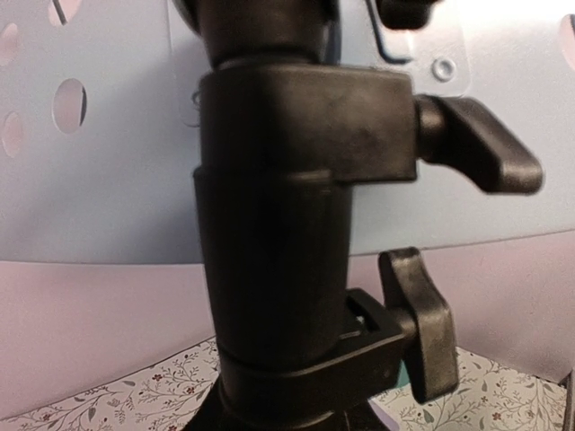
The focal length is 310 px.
Camera-to-spot at pixel (478, 391) range? Report lengths in centimeters. A rough figure will do.
=> about 43 cm
I need the actual distance from the spot at pixel (154, 378) to the spot at pixel (478, 391), not the on-screen one. Report lengths in centimeters. A rough figure will do.
=> about 62 cm
I'd like the distance from the camera to the spot at pixel (127, 365). Report lengths in centimeters. A rough figure will do.
=> about 50 cm
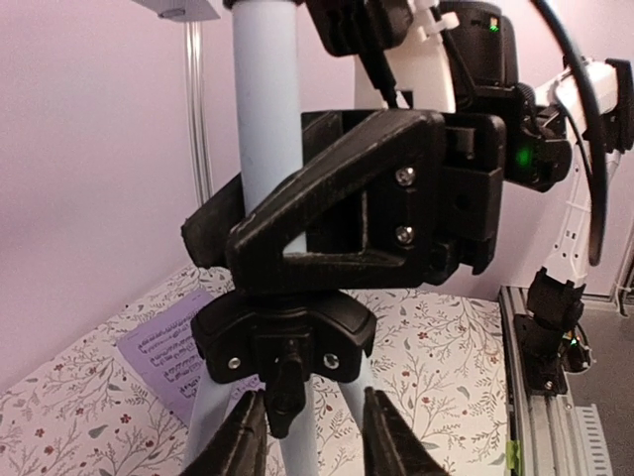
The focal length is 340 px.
Camera-to-spot at pixel (405, 163) range? Report lengths in centimeters. A rough figure will do.
=> about 10 cm
I need the actual distance from the spot at pixel (38, 217) to the spot at pixel (435, 259), not the on-screen one. Report lengths in centimeters. A rough figure will do.
=> about 60 cm
I'd like the distance from the camera to the spot at pixel (150, 83). Report lengths in centimeters. A rough figure will do.
=> about 63 cm
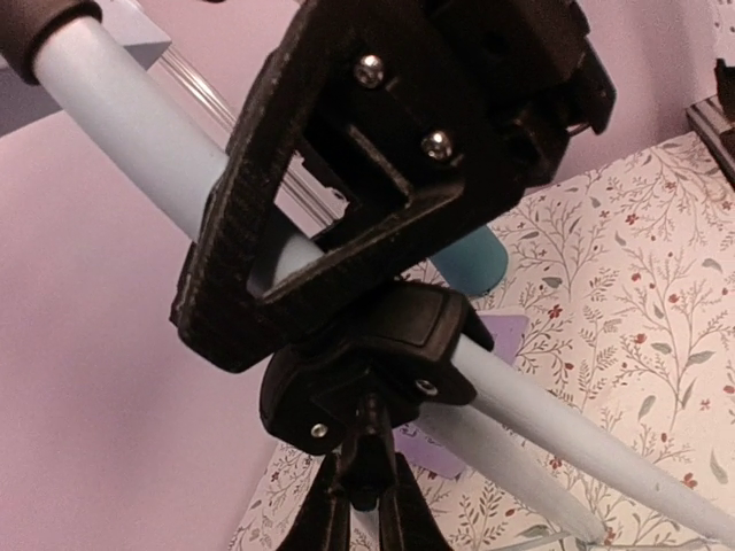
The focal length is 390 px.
Camera-to-spot at pixel (99, 468) range? Report lengths in centimeters. A rough figure will do.
=> about 41 cm
I need the actual distance from the spot at pixel (458, 307) to the spot at pixel (229, 455), not the on-screen one. Report lengths in centimeters. A rough figure will do.
=> about 61 cm
I'd like the distance from the camera to the spot at pixel (458, 307). Report lengths in centimeters. A rough figure will do.
=> about 8 cm
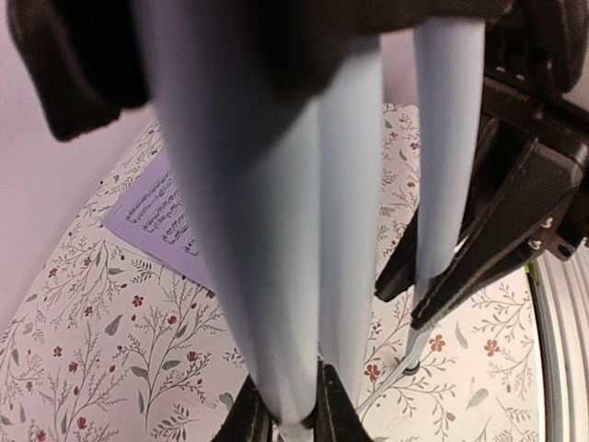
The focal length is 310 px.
Camera-to-spot at pixel (391, 366) range? Report lengths in centimeters. A rough figure will do.
=> about 27 cm
I need the actual distance from the spot at pixel (75, 420) to the spot at pixel (127, 192), not the on-screen one. Report lengths in centimeters. A rough figure will do.
=> about 37 cm
I'd like the distance from the camera to the spot at pixel (127, 192). Report lengths in centimeters. A rough figure will do.
=> about 49 cm
